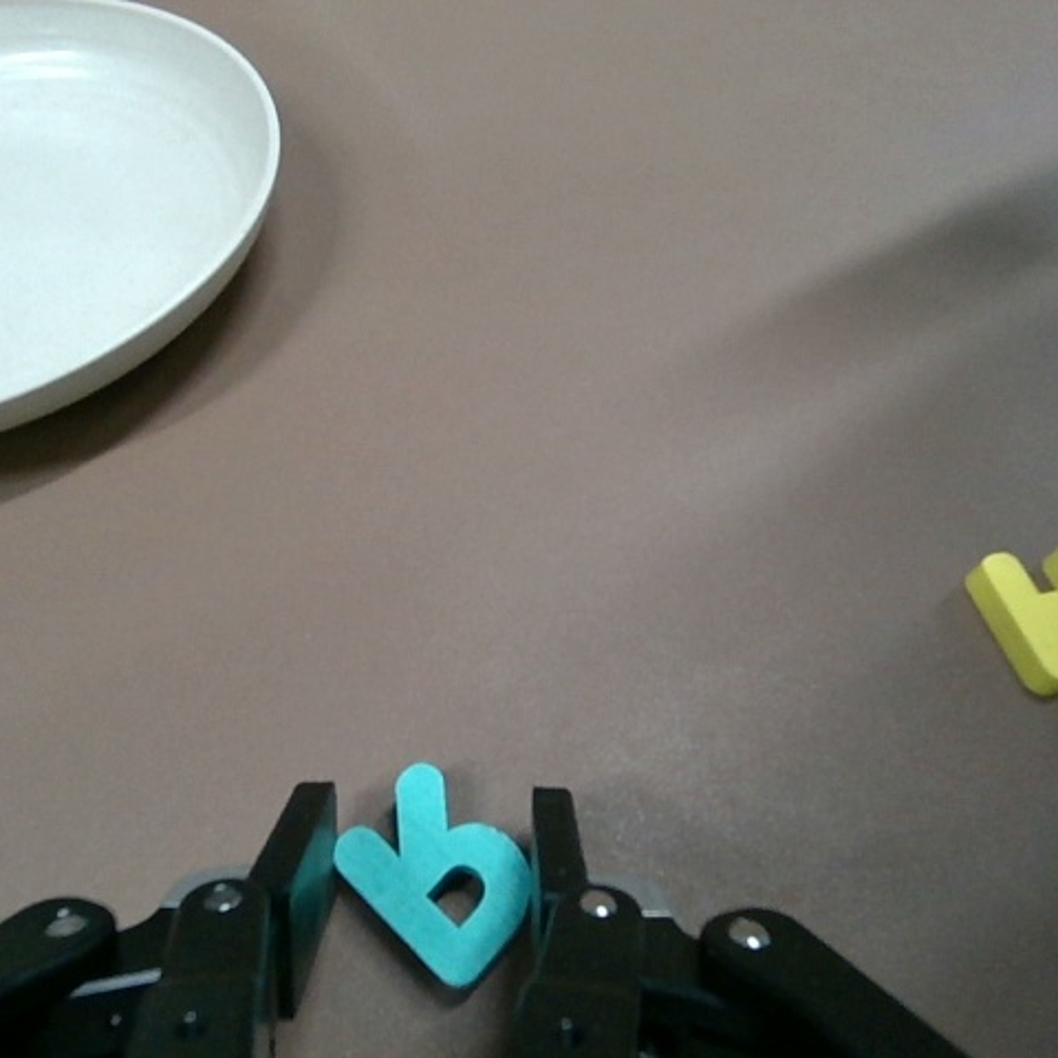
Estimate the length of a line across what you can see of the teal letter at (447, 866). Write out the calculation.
True size ~ 2.4 cm
Edges: (391, 926), (488, 825)
Size in the image = sqrt((488 - 391)**2 + (926 - 825)**2) = 140 px
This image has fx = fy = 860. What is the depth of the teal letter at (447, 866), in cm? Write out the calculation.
Distance from the camera = focal length * true size / size in the image = 860 * 2.4 / 140 = 14.7 cm
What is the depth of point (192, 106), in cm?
27.9
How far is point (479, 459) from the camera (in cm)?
21.4
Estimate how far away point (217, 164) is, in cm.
26.8
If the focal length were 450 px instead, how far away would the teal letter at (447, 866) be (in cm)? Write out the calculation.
Distance from the camera = focal length * true size / size in the image = 450 * 2.4 / 140 = 7.7 cm
